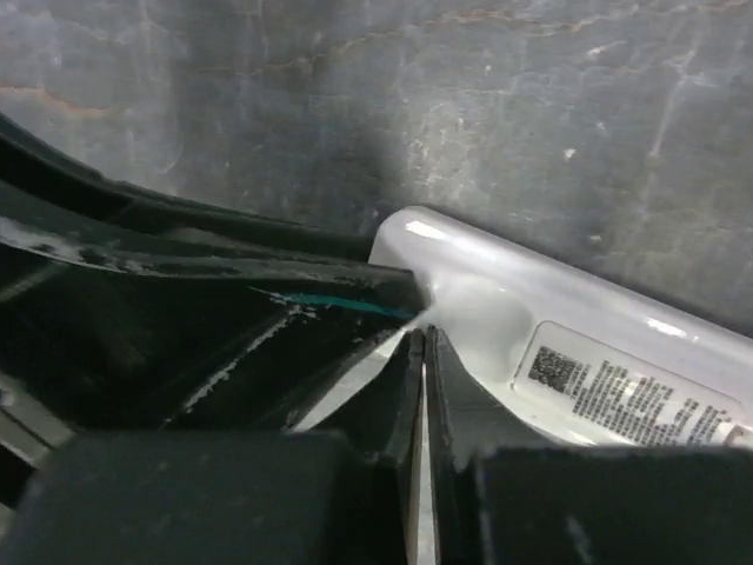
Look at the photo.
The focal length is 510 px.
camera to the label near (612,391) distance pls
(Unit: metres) Maybe 0.145 m.
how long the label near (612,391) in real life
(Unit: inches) My estimate is 2.4 in.
